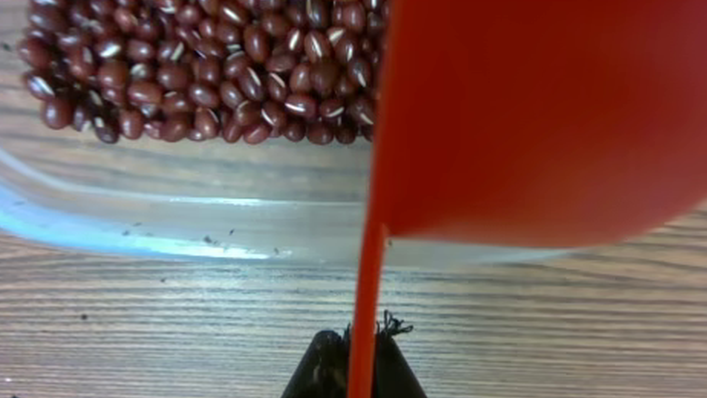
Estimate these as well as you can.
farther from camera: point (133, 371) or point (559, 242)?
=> point (133, 371)
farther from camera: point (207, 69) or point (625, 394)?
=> point (625, 394)
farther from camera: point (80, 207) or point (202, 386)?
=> point (202, 386)
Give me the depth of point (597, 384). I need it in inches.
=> 8.2 inches
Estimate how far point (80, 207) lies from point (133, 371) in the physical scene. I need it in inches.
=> 3.2 inches
